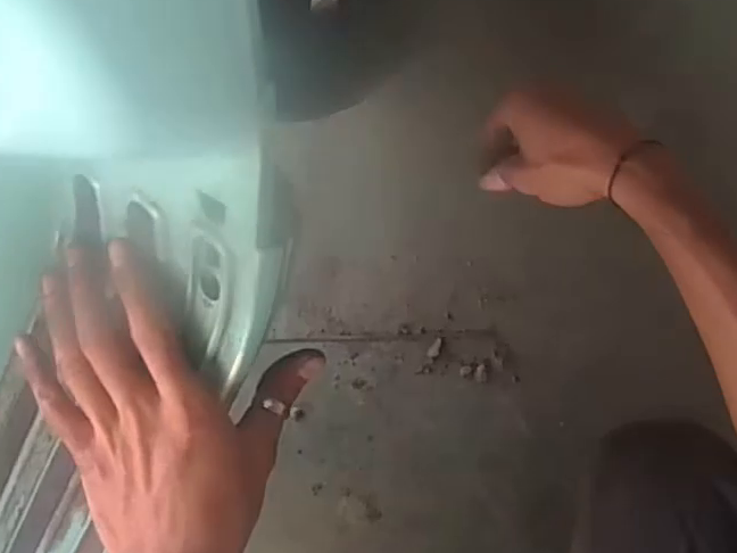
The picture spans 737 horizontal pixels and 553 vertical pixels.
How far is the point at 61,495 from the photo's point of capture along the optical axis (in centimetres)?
34.1

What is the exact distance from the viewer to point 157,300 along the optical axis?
303 mm

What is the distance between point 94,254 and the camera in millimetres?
305

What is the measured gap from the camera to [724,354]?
360 millimetres

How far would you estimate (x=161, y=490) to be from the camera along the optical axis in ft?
0.968

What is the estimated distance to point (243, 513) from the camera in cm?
31.4

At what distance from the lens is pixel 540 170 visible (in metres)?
0.417

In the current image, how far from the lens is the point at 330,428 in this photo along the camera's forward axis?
681 millimetres

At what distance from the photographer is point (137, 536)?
295 millimetres
